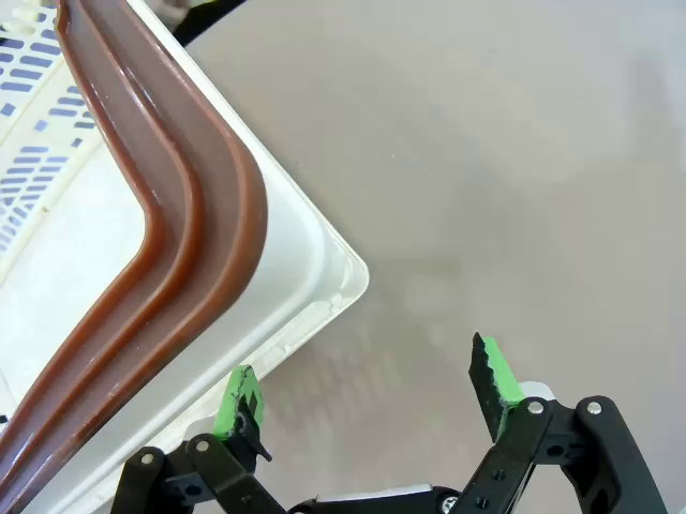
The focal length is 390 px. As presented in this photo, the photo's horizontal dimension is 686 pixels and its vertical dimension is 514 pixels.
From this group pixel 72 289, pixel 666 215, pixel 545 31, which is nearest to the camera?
pixel 666 215

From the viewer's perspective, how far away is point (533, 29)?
249 millimetres

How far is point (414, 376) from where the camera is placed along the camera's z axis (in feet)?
0.79

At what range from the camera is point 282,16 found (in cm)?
27.9

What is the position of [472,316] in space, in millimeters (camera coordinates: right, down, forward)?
(82, 34, 240)

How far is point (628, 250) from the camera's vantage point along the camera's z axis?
0.23 metres

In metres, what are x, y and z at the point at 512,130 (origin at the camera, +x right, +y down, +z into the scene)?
(0.119, -0.095, 0.246)

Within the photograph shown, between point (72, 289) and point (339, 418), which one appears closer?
point (339, 418)

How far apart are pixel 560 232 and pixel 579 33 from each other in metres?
0.18

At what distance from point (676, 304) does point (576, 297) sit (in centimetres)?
9.8

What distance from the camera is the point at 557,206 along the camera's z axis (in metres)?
0.24

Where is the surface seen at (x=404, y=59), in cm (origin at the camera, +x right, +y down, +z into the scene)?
(4.5, -15.3, 26.1)

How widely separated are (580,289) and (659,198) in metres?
0.11

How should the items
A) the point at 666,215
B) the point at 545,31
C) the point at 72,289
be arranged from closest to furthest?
1. the point at 666,215
2. the point at 545,31
3. the point at 72,289

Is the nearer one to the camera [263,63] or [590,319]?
[590,319]

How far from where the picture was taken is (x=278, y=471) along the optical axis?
24.8 cm

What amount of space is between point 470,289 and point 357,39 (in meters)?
0.21

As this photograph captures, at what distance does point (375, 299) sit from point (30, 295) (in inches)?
12.95

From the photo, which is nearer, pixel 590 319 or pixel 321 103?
pixel 590 319

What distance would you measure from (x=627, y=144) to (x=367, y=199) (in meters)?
0.21

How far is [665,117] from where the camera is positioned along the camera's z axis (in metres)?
0.23

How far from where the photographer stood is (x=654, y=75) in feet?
0.75

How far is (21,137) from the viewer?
208 mm
